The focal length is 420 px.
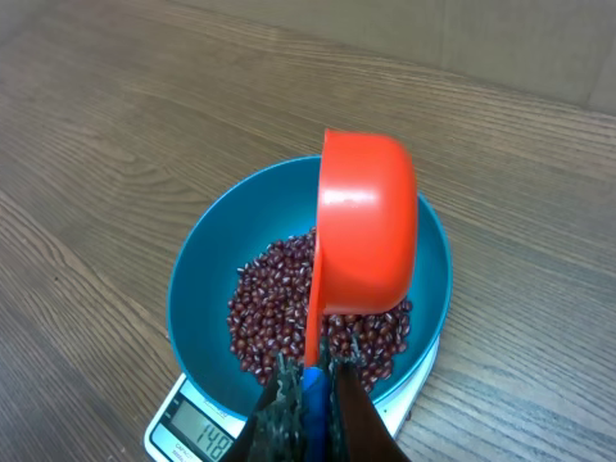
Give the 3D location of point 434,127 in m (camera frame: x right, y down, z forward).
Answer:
(0.125, -0.102, 0.403)

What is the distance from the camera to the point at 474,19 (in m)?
0.376

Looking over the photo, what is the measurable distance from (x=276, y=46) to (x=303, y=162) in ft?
1.060

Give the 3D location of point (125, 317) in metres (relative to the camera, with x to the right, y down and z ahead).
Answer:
(-0.164, 0.078, 0.382)

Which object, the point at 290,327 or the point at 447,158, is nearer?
the point at 290,327

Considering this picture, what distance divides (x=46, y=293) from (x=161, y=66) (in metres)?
0.339

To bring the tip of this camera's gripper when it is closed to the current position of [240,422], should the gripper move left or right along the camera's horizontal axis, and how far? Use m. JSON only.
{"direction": "left", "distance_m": 0.050}

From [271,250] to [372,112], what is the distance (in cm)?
20.8

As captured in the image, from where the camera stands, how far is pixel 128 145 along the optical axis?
20.08 inches

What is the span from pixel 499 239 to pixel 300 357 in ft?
0.611

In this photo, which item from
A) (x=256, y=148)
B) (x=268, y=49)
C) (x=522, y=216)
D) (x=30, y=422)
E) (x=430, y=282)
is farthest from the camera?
(x=268, y=49)

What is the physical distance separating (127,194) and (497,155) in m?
0.383

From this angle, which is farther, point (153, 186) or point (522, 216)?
point (153, 186)

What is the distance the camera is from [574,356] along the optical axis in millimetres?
271

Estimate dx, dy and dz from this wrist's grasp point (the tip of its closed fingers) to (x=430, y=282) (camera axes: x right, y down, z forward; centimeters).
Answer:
(7.1, -0.3, 15.7)

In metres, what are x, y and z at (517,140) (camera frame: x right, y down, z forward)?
(0.192, -0.083, 0.370)

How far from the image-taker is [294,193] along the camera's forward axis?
299mm

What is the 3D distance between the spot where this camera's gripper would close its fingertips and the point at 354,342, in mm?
173

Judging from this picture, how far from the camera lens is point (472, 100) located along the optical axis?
40.8cm

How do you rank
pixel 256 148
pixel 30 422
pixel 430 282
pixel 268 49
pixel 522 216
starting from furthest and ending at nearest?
1. pixel 268 49
2. pixel 256 148
3. pixel 30 422
4. pixel 522 216
5. pixel 430 282

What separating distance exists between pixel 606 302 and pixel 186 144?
43.1 centimetres

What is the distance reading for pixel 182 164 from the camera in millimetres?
467

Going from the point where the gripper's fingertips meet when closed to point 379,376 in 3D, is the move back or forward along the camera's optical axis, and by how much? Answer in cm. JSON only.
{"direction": "forward", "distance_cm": 15.6}

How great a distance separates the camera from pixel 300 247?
0.312 metres

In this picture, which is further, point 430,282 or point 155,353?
point 155,353

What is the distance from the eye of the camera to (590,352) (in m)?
0.269

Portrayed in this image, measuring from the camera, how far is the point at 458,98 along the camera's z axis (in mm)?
415
